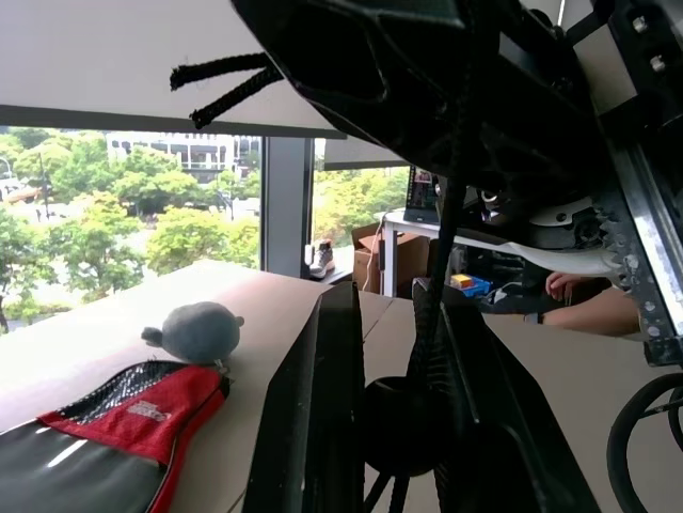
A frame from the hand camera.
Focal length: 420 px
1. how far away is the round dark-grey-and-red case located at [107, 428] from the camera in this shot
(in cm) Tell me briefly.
30.9cm from the camera.
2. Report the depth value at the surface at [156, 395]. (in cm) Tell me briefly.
34.3cm or so.
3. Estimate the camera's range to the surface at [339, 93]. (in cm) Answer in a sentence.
I'd say 6.7cm.
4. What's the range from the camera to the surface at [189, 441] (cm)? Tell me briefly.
About 32.3cm.
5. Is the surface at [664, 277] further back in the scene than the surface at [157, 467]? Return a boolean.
False
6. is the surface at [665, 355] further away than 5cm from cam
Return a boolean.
True
